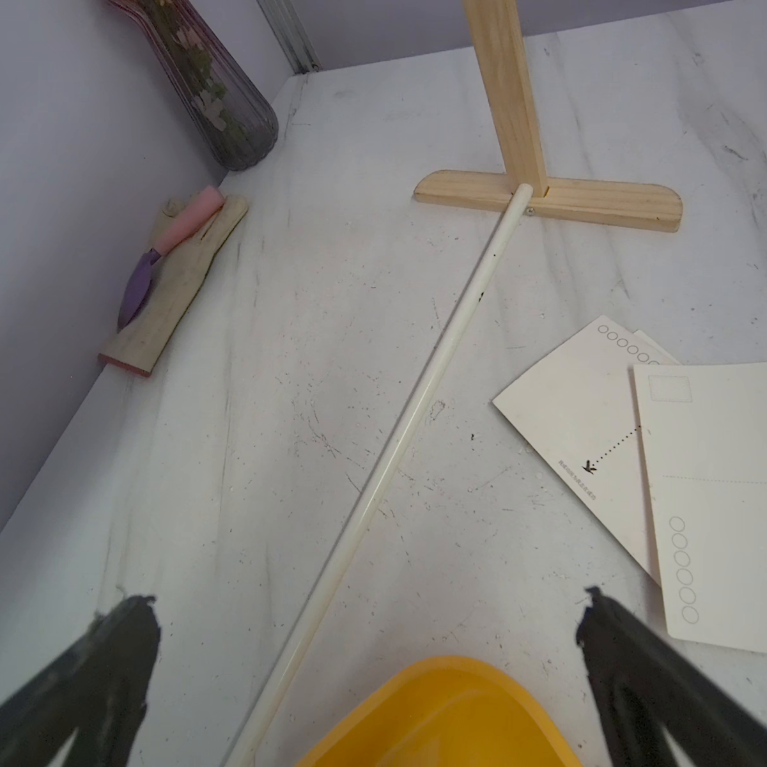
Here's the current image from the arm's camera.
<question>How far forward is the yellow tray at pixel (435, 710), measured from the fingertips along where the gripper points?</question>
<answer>2.8 inches or so.</answer>
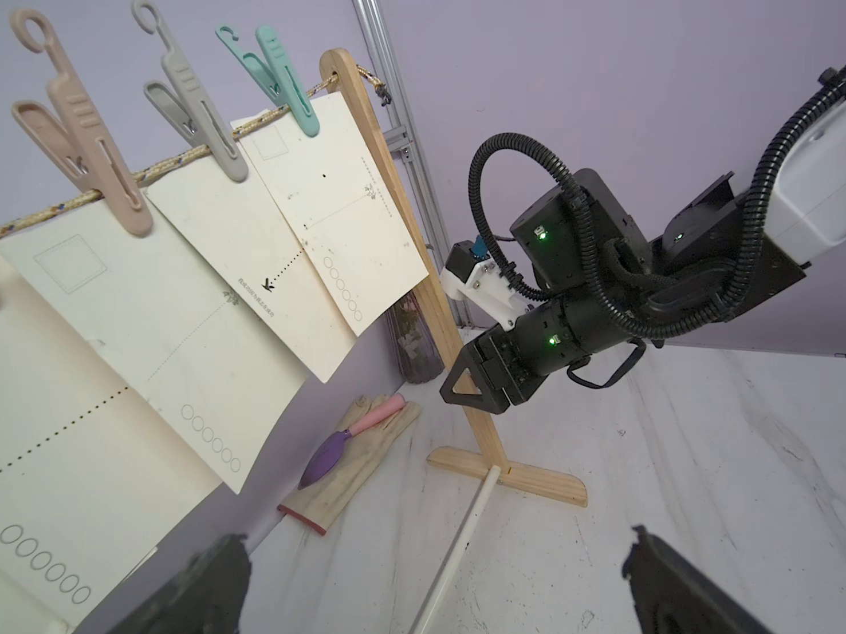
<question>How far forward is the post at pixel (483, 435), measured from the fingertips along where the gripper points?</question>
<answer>12.3 inches or so.</answer>
